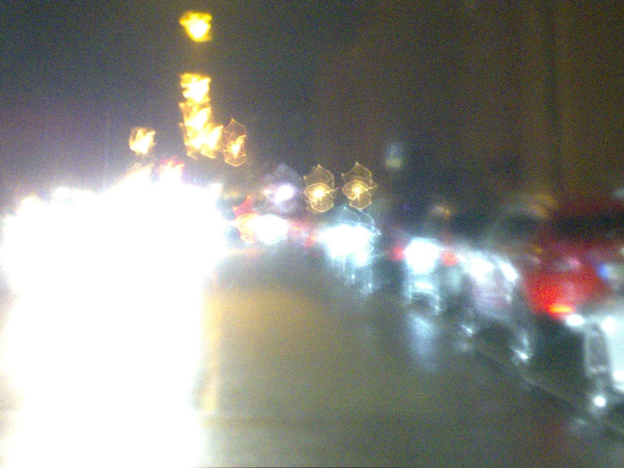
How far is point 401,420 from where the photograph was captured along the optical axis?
32.5ft

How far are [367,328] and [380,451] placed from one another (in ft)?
28.5

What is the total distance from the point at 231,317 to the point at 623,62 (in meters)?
26.9

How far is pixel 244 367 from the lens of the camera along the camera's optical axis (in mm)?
12774

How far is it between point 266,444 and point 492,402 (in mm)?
3059

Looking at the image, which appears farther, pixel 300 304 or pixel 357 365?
pixel 300 304

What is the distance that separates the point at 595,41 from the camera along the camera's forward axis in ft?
138

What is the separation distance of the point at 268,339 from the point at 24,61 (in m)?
38.7

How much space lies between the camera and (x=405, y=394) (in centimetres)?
1117

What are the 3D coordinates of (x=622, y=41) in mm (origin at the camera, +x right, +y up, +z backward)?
(9741, 6006, -41973)

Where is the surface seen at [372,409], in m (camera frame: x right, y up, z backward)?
(0.46, -1.33, -10.24)

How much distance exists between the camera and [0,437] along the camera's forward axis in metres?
8.84

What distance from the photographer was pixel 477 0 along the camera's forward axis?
212 ft

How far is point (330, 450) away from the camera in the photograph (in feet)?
27.7

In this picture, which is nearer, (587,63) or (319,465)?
(319,465)

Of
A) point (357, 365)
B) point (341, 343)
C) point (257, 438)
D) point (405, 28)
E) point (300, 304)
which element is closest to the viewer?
point (257, 438)

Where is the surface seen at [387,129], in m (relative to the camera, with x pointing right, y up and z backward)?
(2.20, 3.02, -38.85)

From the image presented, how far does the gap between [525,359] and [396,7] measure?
67.7m

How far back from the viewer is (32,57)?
52.2m

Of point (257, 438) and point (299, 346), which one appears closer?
point (257, 438)

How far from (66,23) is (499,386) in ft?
135

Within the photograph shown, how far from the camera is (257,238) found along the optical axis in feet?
175

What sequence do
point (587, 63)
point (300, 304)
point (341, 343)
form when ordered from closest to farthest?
point (341, 343) < point (300, 304) < point (587, 63)
